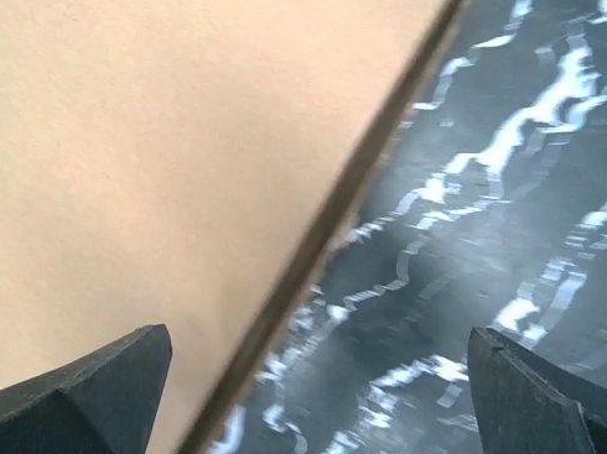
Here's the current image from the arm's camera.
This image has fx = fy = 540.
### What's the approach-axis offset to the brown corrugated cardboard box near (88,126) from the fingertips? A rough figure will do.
around 7 centimetres

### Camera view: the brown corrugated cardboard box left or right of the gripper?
left

